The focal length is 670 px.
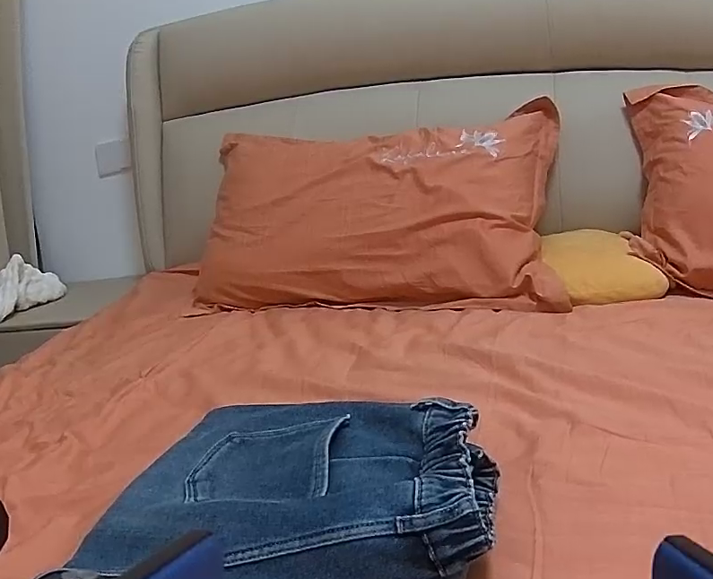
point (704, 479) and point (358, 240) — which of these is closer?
point (704, 479)

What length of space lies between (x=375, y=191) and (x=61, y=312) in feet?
2.772

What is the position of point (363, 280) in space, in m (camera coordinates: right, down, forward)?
(0.012, -0.016, 1.092)

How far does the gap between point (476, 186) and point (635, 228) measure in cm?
32.2

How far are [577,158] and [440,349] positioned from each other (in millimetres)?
528

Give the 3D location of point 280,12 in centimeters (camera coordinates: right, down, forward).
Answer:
(-18.1, -60.8, 136.4)

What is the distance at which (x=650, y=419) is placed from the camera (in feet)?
2.019

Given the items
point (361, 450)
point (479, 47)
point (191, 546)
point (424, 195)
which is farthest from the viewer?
point (479, 47)

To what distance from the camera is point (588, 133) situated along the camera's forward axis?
115.8 cm

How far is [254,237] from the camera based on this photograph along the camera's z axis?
119.3 centimetres

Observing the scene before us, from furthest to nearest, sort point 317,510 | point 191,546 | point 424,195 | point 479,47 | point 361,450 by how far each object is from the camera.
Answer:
point 479,47, point 424,195, point 361,450, point 317,510, point 191,546

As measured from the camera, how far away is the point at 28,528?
0.564m

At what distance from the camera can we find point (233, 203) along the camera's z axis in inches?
49.52

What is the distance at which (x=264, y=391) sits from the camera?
0.824 m

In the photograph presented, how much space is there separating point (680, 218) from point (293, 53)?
2.808 ft

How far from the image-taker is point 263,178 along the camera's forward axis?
1.248 metres

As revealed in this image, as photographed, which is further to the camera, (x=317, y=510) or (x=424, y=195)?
(x=424, y=195)

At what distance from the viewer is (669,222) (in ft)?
3.261

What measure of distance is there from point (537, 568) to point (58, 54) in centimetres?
169.8

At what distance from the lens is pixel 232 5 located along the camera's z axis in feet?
4.657

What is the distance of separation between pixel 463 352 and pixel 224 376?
0.320m

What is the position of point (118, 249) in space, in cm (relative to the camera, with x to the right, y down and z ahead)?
(-63.3, -11.8, 169.0)

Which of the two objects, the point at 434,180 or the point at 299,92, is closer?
the point at 434,180
